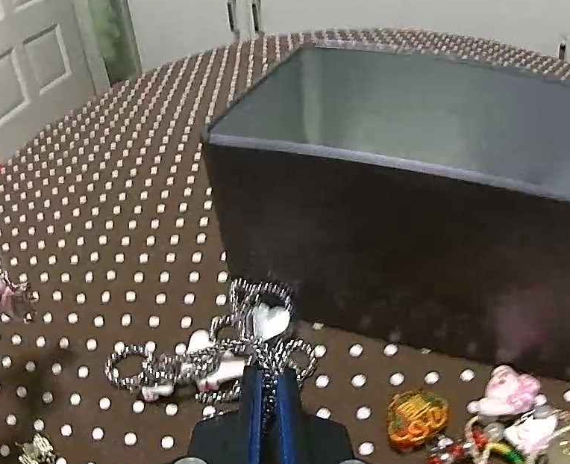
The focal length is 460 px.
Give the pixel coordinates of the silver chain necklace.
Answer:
(208, 360)

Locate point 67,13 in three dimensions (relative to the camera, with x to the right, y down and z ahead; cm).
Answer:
(-100.4, -105.4, 183.2)

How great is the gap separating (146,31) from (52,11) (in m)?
0.974

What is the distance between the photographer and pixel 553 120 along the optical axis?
4.98 inches

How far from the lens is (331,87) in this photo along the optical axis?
148mm

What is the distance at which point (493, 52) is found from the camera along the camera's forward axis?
0.377 metres

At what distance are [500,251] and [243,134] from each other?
2.93 inches

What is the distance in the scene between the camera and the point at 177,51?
1.178m

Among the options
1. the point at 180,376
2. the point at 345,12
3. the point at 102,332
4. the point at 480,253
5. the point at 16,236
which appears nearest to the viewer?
the point at 480,253

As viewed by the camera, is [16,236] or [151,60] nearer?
[16,236]

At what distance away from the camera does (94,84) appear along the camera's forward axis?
2.128 m

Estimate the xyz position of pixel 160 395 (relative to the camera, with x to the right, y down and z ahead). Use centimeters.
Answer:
(-3.9, 5.1, 13.6)

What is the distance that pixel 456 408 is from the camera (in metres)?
0.126

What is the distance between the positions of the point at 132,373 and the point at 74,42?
7.327 feet

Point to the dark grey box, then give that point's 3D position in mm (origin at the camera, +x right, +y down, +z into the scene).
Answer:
(447, 199), at (39, -8, 107)

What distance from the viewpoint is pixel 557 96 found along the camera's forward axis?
14.5 centimetres

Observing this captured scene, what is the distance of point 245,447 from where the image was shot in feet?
0.275

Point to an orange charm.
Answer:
(417,420)

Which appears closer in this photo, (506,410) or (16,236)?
(506,410)

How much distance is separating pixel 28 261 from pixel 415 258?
0.171m
